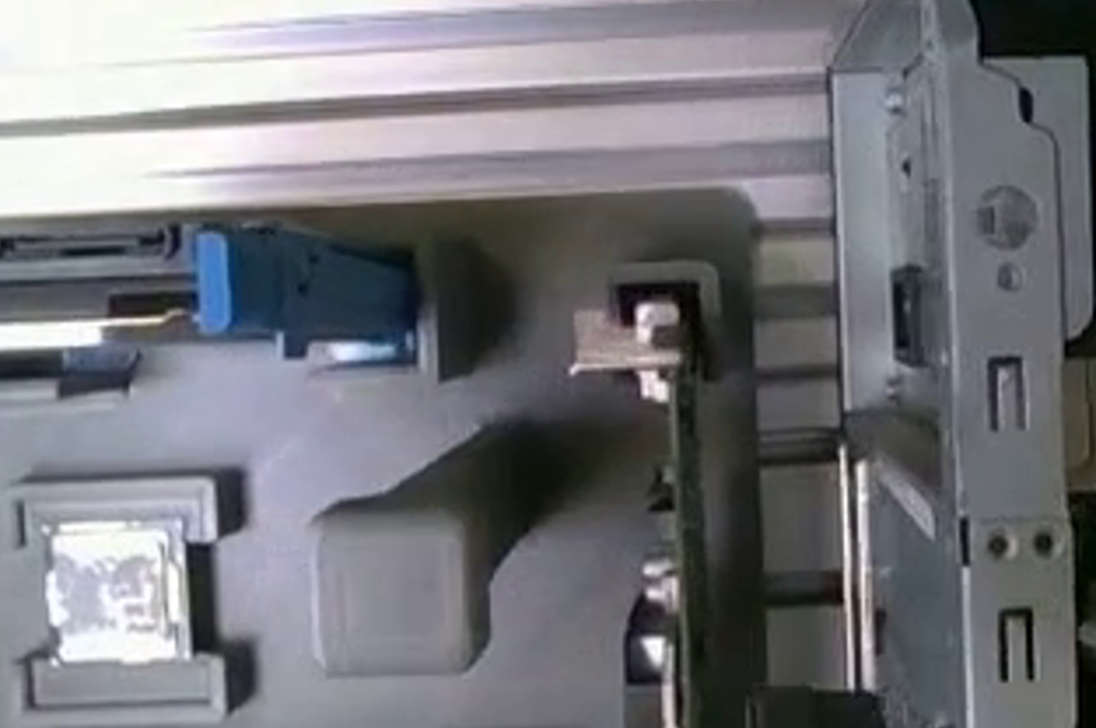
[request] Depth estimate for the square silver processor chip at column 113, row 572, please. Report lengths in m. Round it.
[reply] Somewhere near 0.36 metres.
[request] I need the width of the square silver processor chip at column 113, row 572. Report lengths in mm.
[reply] I'd put it at 36 millimetres.
